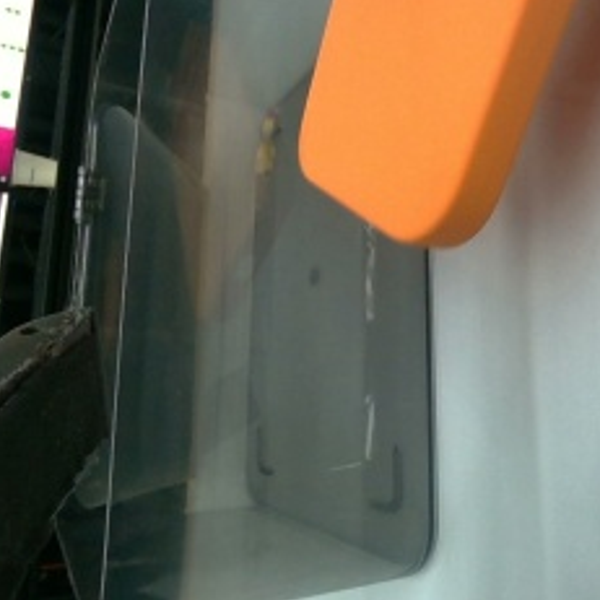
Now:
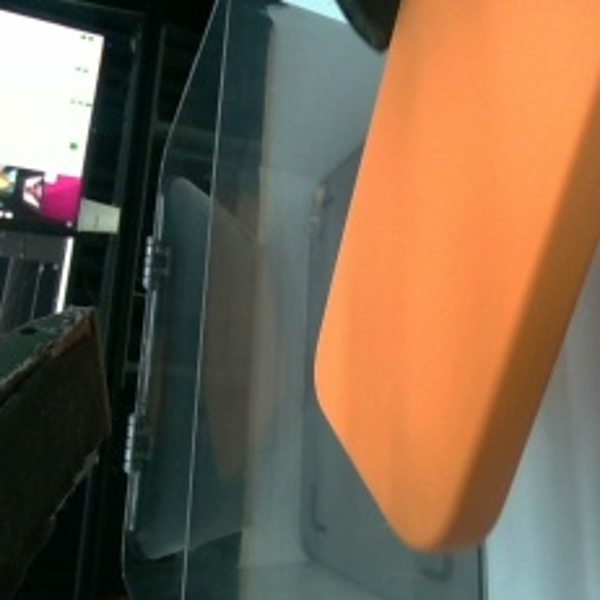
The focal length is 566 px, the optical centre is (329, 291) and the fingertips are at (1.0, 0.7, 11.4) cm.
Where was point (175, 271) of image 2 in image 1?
[110, 205]
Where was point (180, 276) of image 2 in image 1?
[116, 211]
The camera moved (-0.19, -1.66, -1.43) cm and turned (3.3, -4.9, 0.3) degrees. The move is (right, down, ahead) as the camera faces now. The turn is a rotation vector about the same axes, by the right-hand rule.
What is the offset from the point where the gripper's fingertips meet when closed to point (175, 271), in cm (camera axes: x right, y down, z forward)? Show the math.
Same point in image 1: (110, 205)
Lens distortion: small
Corrected for the turn = (110, 205) rotated by (-3.3, 4.9, -0.3) degrees = (165, 241)
Shift in y = 241 - 271 = -30 px
Pixels from centre = 241 - 291 = -50 px
Depth = (focal length · move down - pixels from centre · move ahead) / shift = (566 · (-1.66) - (-50) · (-1.43)) / (-30) = (-939.56 - 71.5) / (-30) = -1011.06 / (-30) = 33.7 cm
Right of the camera = (x - centre x) · depth / focal length = (175 - 329) · 33.7 / 566 = -9.2 cm
Down from the camera = (y - centre y) · depth / focal length = (271 - 291) · 33.7 / 566 = -1.2 cm
From the fingertips = (right, down, depth) - fingertips = (-9.2, -1.2, 33.7) - (1.0, 0.7, 11.4) = (-10.2, -1.9, 22.3) cm
If I closed now, would that point be between the fingertips? no
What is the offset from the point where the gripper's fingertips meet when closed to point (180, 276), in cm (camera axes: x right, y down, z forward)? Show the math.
Same point in image 1: (116, 211)
Lens distortion: small
Corrected for the turn = (116, 211) rotated by (-3.3, 4.9, -0.3) degrees = (170, 247)
Shift in y = 247 - 276 = -29 px
Pixels from centre = 247 - 291 = -44 px
Depth = (focal length · move down - pixels from centre · move ahead) / shift = (566 · (-1.66) - (-44) · (-1.43)) / (-29) = (-939.56 - 62.92) / (-29) = -1002.48 / (-29) = 34.6 cm
Right of the camera = (x - centre x) · depth / focal length = (180 - 329) · 34.6 / 566 = -9.1 cm
Down from the camera = (y - centre y) · depth / focal length = (276 - 291) · 34.6 / 566 = -0.9 cm
From the fingertips = (right, down, depth) - fingertips = (-9.1, -0.9, 34.6) - (1.0, 0.7, 11.4) = (-10.1, -1.6, 23.2) cm
If I closed now, would that point be between the fingertips? no
